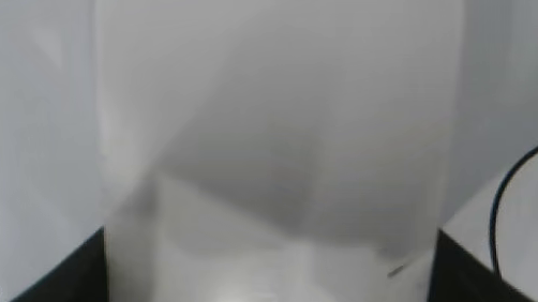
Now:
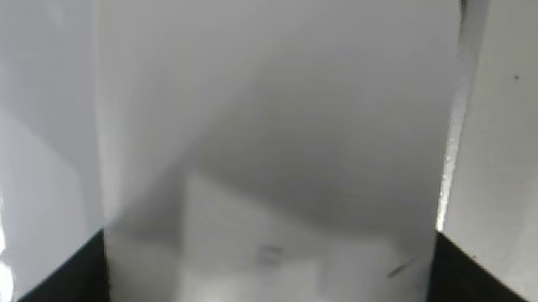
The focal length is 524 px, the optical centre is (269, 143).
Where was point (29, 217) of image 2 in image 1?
out of view
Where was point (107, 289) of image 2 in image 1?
on the gripper
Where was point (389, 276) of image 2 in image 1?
moved
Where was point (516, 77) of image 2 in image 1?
out of view
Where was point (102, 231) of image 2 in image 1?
on the gripper
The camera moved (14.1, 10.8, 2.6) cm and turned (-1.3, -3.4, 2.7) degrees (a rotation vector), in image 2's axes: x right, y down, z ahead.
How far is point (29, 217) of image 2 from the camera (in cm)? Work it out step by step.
Same point in image 1: out of view, so can't triangulate
Depth ≈ 15.4 cm
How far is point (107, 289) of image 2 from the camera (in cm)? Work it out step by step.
Same point in image 1: it moves with the camera, so can't triangulate
Depth ≈ 9.6 cm
